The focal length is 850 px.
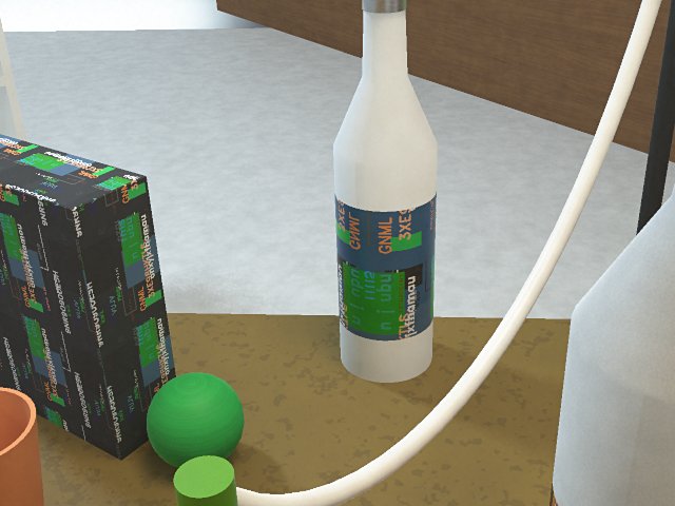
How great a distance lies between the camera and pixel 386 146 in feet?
1.92

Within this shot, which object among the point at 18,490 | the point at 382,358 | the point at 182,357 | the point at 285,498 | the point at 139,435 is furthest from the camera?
the point at 182,357

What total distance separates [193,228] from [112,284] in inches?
81.59

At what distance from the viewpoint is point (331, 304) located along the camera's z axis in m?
2.18

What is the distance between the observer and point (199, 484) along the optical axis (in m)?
0.30

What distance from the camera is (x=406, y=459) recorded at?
40.6 centimetres

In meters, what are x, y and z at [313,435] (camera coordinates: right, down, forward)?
(-0.017, 0.134, 0.621)

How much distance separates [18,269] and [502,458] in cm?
35.8

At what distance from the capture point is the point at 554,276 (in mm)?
2271

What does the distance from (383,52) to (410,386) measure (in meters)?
0.26

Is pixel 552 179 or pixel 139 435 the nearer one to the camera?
pixel 139 435

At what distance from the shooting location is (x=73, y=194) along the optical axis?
529 millimetres

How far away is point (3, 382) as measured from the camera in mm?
663

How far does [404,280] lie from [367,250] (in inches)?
1.48

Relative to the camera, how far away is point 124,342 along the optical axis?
0.57m

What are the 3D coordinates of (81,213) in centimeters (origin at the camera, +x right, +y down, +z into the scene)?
(-15.6, -2.4, 51.7)

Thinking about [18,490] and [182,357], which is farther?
[182,357]
